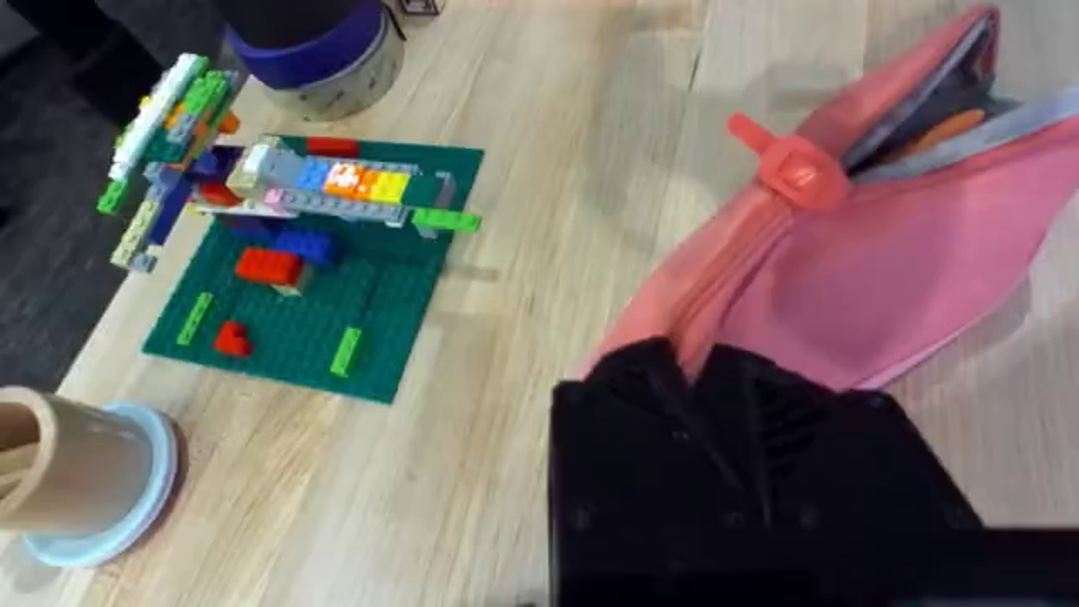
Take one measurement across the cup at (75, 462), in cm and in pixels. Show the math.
Real size ≈ 5.8 cm
Endpoints: (75, 403), (75, 533)
Size in pixels = 533 − 403 = 130 px
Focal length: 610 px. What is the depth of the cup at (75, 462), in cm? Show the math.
Distance = focal length × real size ÷ size in pixels = 610 × 5.8 ÷ 130 = 27.2 cm
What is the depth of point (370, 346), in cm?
31.6
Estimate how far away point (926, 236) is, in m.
0.20
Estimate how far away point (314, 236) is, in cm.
33.0
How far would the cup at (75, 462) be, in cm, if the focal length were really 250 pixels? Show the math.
Distance = focal length × real size ÷ size in pixels = 250 × 5.8 ÷ 130 = 11.2 cm
